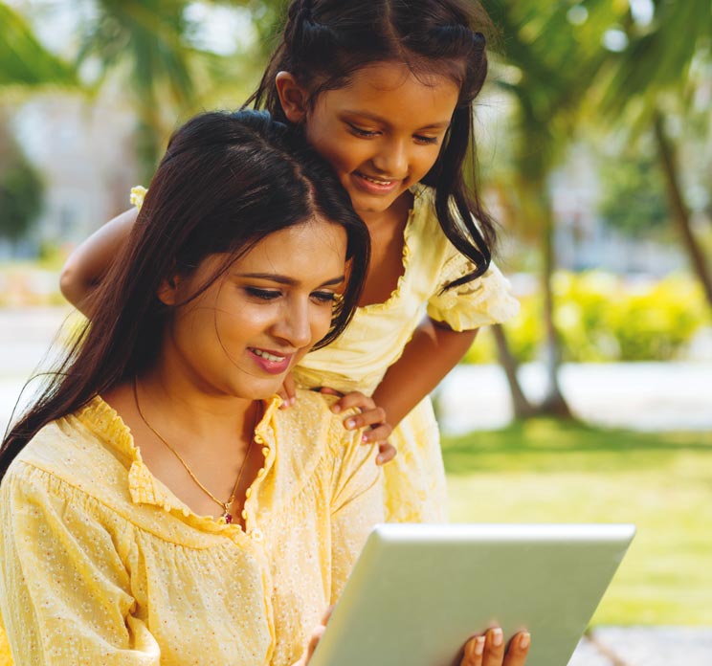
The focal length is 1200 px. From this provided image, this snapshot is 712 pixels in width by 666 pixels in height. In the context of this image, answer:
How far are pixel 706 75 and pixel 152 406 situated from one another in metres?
8.43

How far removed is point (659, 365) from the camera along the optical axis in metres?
15.5

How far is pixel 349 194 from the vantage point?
2156 mm

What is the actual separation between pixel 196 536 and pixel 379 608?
41 centimetres

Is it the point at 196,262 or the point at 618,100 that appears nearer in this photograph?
the point at 196,262

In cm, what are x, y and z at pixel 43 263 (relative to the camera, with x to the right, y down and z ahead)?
(-737, -164, 2831)

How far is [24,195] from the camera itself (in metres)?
32.3

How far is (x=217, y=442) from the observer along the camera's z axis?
6.63 ft

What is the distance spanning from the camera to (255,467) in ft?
6.72

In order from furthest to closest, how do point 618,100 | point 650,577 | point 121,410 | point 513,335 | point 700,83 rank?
point 513,335 → point 700,83 → point 618,100 → point 650,577 → point 121,410

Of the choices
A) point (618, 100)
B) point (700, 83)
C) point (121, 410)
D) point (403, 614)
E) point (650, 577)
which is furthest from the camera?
point (700, 83)

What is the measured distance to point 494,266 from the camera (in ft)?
8.64

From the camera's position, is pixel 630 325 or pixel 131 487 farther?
pixel 630 325

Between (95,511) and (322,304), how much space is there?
0.48 meters

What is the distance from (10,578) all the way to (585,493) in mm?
6693

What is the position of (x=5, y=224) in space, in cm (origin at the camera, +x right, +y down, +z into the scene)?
(-948, -293, 3244)

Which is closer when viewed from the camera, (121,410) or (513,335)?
(121,410)

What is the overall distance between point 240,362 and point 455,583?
0.51 m

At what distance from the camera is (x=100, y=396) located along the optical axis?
192 cm

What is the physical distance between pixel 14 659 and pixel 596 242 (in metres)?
38.7

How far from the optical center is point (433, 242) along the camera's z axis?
2.51 metres

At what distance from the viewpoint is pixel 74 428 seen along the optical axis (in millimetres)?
1876

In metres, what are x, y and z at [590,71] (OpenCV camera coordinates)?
(1.58, -1.76, 8.05)
